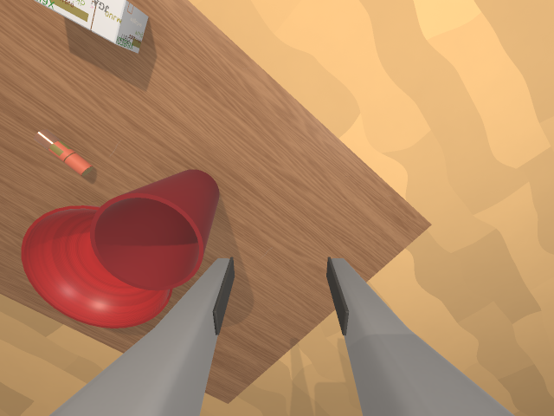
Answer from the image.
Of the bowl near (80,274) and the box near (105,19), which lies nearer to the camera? The box.
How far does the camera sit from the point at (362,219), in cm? 29.1 cm from the camera.
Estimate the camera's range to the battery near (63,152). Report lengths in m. The depth is 0.244 m.
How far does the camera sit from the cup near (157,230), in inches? Roughly 9.0 in from the viewpoint.
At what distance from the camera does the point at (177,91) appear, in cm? The point at (177,91) sits about 23.8 cm away.
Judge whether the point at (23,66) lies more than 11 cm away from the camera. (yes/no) Yes
